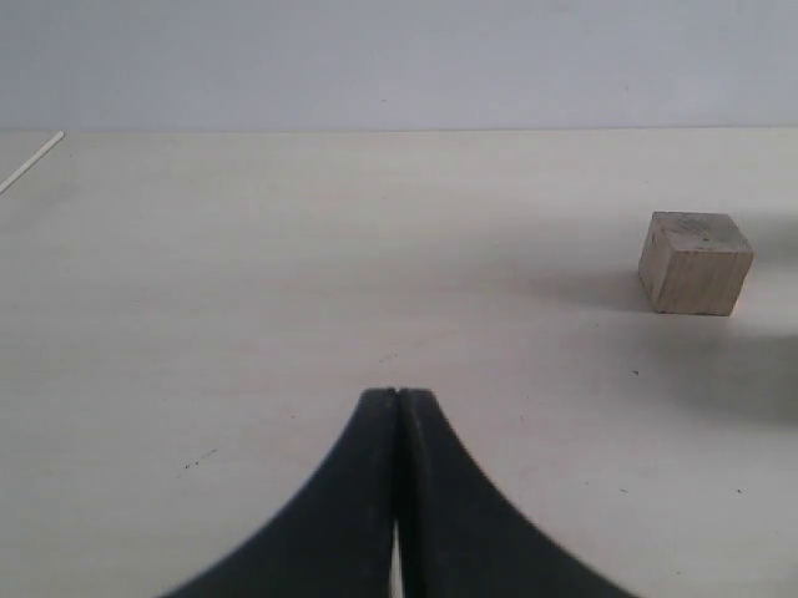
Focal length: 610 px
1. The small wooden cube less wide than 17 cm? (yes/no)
Yes
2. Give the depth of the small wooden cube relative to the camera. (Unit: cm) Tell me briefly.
About 38.4 cm.
